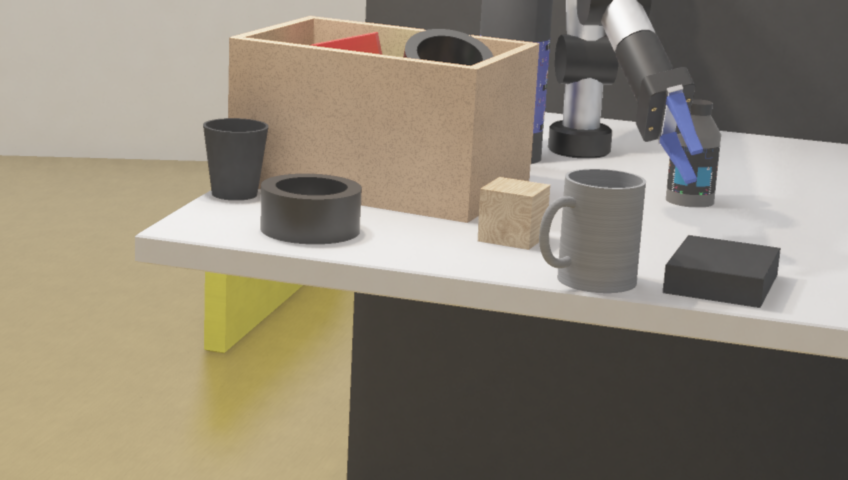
For this image, determine the depth of the box located at (722,271). (Unit: cm)
156 centimetres
Which of these is closer to the viewer: the mug located at (597,230) or the bottle located at (699,162)?
the mug
Is it the case that the point at (315,71) is closer to the camera than the point at (618,410)? Yes or no?
yes
How far is the point at (618,410) located from the bottle located at (699,162), in cm?
67 centimetres
Find the distance between the point at (465,94) and the camera. (Unit: cm)
175 centimetres
